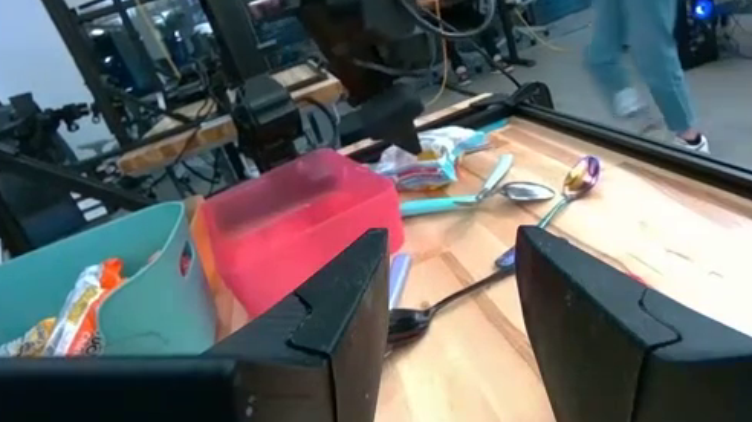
- In this picture, the black utensil at <408, 318> is left of the gripper or right?
- Left
- Forward distance along the gripper's axis, fingertips to the black utensil at <408, 318>?
- 22.8 cm
- Should the gripper go up or down in the onboard camera view so it's aimed squarely at the black utensil at <408, 318>?
- Down
